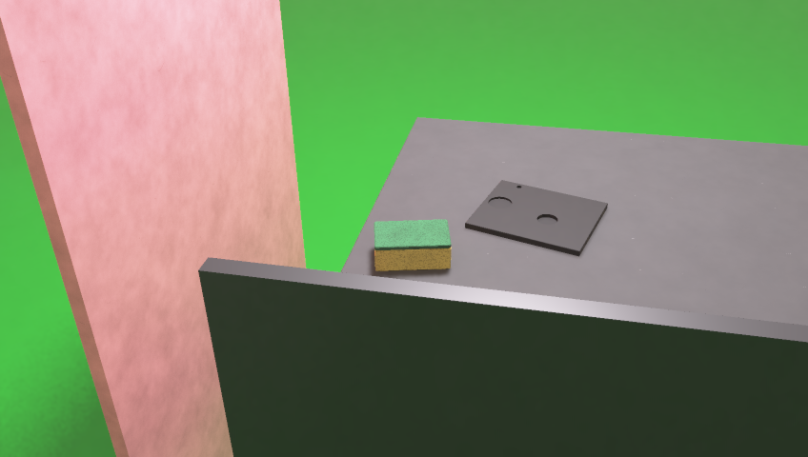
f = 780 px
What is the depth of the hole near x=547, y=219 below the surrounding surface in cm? 0.6
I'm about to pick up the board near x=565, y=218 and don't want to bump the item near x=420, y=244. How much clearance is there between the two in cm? 5.0
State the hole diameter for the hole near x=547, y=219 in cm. 3.0
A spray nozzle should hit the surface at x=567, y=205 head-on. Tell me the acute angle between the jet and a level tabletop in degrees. 90
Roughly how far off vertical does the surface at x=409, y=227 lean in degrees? 90
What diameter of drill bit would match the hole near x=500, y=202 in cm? 3.6
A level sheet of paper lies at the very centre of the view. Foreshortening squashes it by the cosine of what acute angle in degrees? 58
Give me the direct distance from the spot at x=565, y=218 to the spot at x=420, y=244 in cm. 24.4
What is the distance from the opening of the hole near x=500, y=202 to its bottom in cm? 0.3
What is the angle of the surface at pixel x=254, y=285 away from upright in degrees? 0
